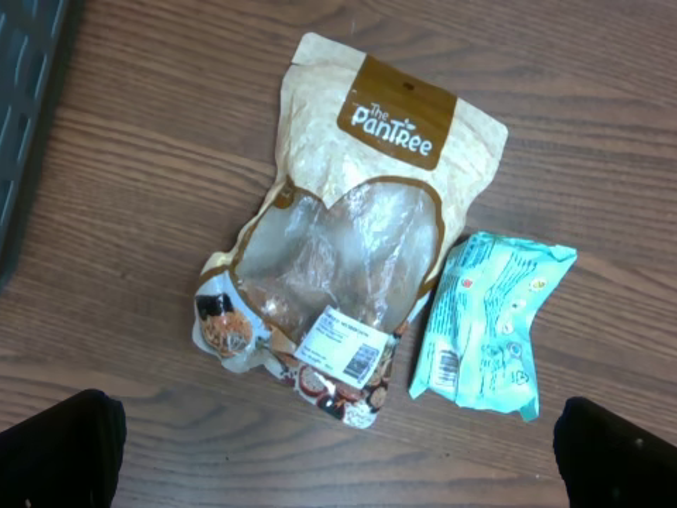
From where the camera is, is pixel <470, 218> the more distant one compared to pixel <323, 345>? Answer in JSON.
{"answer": true}
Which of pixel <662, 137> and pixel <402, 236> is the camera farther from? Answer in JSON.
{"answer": "pixel <662, 137>"}
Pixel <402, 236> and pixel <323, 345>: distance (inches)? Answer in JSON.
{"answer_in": 3.3}
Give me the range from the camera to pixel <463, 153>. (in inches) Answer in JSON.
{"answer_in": 11.7}
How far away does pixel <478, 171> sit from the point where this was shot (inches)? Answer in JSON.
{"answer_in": 11.9}
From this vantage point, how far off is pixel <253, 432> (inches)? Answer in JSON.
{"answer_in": 12.0}
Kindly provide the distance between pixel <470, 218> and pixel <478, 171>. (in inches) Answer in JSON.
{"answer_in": 1.3}
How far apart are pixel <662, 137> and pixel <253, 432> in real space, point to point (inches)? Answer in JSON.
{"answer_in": 14.1}
